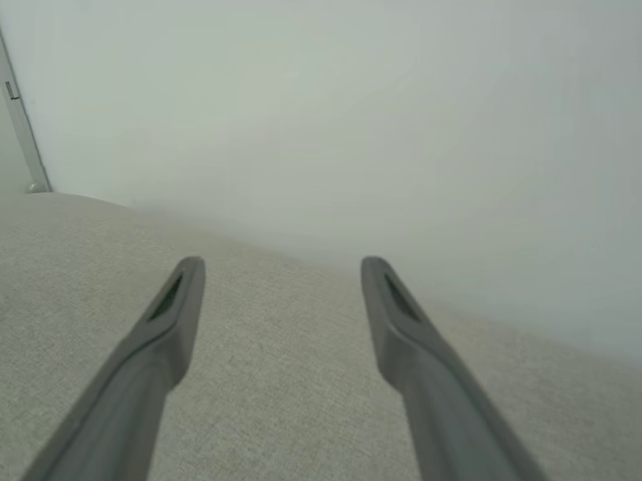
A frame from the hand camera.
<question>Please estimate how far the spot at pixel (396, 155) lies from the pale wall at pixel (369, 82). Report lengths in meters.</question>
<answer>0.092</answer>
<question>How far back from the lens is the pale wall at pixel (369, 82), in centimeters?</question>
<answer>47.5</answer>
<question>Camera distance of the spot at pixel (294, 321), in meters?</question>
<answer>0.322</answer>
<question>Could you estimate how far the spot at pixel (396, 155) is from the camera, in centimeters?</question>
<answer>49.7</answer>
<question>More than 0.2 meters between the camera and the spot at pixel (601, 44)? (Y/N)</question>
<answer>Y</answer>
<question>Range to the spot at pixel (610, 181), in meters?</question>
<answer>0.420</answer>
